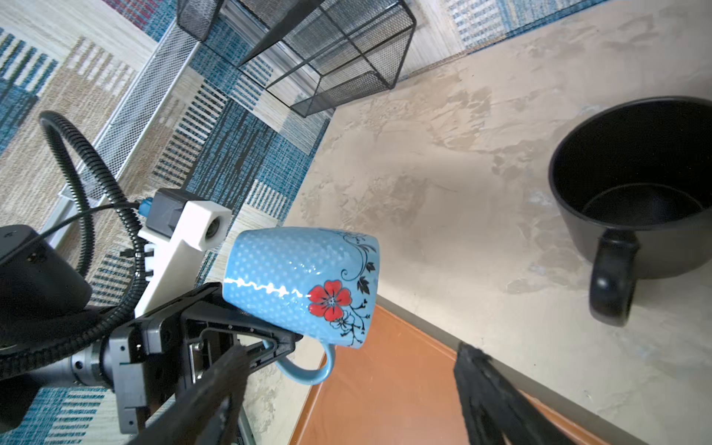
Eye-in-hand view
**If the gripper closed right now aiming at the blue plug near (145, 210), on which side of the gripper, from the camera's view, would the blue plug near (145, 210) be left behind, left or right?**
left

**Suppose a robot must pull the grey metal flange near (82, 363), not push it, so it lines up with the image centre. Which side of the grey metal flange near (82, 363) should the gripper hold, right or left?**
right

**If you stood beside the camera facing the same way as the lens, which side is the grey metal flange near (82, 363) on, right or left?**
left

